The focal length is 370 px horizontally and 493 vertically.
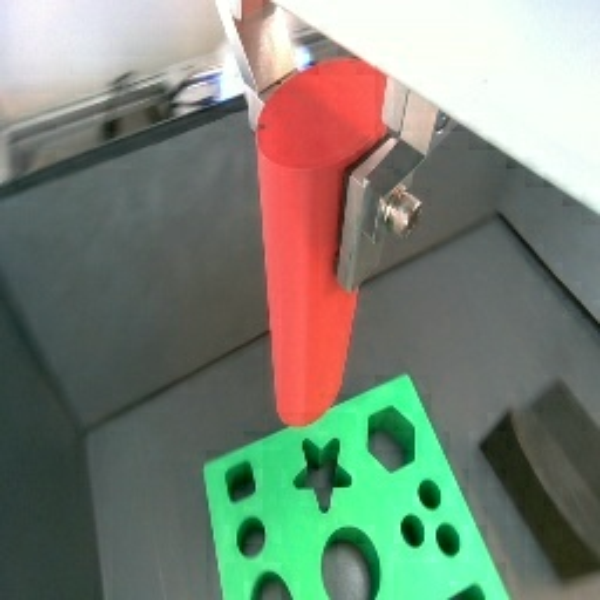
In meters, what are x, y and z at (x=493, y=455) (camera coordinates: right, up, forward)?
(0.220, -0.127, 0.400)

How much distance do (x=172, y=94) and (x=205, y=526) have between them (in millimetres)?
603

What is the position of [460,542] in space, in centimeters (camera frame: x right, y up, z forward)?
(15.1, -16.3, 32.9)

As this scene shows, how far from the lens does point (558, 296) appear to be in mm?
513

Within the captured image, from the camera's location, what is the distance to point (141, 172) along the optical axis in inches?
16.24

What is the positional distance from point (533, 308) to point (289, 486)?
39.1cm

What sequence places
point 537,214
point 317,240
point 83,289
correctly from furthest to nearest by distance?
1. point 537,214
2. point 83,289
3. point 317,240

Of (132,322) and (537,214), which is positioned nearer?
(132,322)

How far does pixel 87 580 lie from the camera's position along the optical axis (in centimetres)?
34.9

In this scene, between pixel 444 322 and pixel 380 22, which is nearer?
pixel 380 22

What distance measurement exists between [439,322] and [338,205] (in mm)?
413

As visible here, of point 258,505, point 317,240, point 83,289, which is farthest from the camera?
point 83,289

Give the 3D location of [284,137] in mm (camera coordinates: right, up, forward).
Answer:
(-3, 41, 121)

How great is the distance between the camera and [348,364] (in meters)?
0.468

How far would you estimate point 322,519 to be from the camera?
0.339 m

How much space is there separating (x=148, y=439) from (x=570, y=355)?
1.753 feet

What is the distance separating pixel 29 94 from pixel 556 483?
1.019 metres

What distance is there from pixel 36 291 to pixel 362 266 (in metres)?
0.393

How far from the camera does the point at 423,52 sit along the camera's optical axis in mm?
78

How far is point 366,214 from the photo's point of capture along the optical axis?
0.405ft

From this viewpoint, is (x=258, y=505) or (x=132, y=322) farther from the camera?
(x=132, y=322)

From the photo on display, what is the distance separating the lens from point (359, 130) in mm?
123

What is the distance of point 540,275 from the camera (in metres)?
0.530
